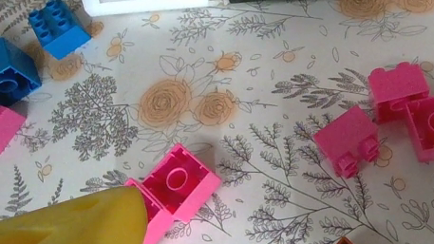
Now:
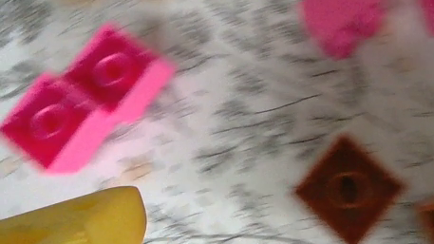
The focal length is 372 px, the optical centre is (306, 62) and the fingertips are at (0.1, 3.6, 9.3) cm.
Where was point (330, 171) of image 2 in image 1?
out of view
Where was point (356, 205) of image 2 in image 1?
out of view
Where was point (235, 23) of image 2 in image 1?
[269, 146]
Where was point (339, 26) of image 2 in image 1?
[344, 151]
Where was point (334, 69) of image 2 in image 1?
[342, 186]
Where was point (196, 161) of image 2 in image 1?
out of view
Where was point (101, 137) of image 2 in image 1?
[161, 232]
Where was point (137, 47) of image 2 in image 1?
[198, 162]
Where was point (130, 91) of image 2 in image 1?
[189, 196]
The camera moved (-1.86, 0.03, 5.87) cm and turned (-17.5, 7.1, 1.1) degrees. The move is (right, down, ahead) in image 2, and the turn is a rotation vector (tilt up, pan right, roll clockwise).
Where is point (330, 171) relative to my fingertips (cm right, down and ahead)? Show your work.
In image 1: out of view, so can't triangulate
Depth by eye ≈ 14.2 cm
Right of the camera = (x - centre x) · depth / focal length = (330 - 306) · 14.2 / 372 = 0.9 cm
Down from the camera = (y - centre y) · depth / focal length = (171 - 62) · 14.2 / 372 = 4.2 cm
Offset = (right, down, depth) - fingertips = (0.9, 4.2, 14.2) - (0.1, 3.6, 9.3) = (0.8, 0.6, 4.9) cm
Between the fingers? no
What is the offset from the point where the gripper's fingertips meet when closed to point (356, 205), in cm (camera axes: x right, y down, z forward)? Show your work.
In image 1: out of view, so can't triangulate
Depth by eye ≈ 13.9 cm
Right of the camera = (x - centre x) · depth / focal length = (356 - 306) · 13.9 / 372 = 1.9 cm
Down from the camera = (y - centre y) · depth / focal length = (205 - 62) · 13.9 / 372 = 5.3 cm
Offset = (right, down, depth) - fingertips = (1.9, 5.3, 13.9) - (0.1, 3.6, 9.3) = (1.8, 1.7, 4.6) cm
Between the fingers? no
